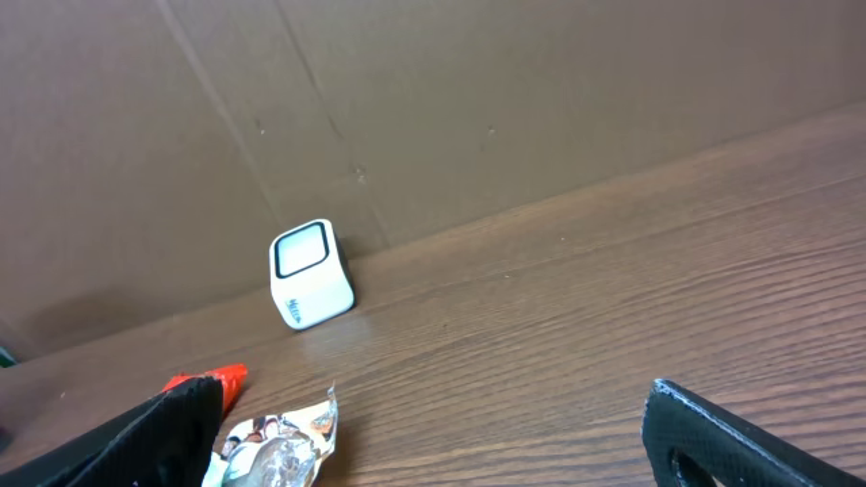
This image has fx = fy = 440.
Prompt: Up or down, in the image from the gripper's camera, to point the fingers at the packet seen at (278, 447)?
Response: Down.

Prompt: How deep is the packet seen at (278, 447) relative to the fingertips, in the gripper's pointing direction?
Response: Around 0.162 m.

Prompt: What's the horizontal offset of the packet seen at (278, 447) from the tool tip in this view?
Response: 0.115 m to the left.

